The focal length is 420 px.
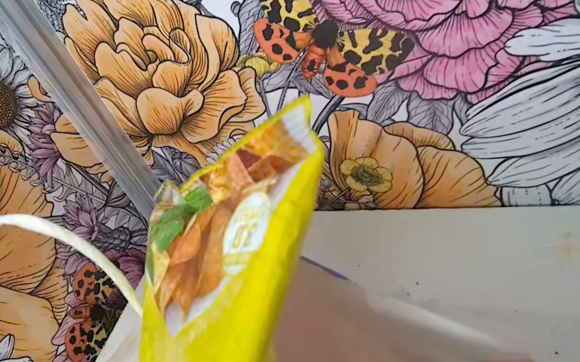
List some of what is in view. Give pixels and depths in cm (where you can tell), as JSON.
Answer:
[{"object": "open paper bag", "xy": [377, 352]}, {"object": "yellow snack packet", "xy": [214, 300], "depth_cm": 9.4}]

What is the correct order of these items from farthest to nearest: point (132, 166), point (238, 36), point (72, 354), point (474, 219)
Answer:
point (132, 166), point (72, 354), point (474, 219), point (238, 36)

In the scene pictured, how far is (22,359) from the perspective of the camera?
1.578 ft

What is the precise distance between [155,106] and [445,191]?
382mm

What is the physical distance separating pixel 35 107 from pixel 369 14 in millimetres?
429

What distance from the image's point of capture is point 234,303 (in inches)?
3.54

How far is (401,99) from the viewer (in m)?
0.464

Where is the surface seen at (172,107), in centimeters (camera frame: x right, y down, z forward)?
(-16.3, -9.1, 56.7)

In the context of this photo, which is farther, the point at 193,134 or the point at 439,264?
the point at 193,134

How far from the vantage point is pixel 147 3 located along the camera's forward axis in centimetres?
47.1

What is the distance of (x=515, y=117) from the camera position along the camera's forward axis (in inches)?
17.49

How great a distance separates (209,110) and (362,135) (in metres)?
0.195

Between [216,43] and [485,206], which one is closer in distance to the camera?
[216,43]

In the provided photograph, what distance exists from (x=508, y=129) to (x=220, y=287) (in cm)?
42.8

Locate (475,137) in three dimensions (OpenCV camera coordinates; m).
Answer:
(0.180, -0.037, 0.471)

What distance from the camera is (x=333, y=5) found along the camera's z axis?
420mm

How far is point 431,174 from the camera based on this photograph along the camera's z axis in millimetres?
518

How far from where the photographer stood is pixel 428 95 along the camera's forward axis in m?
0.453
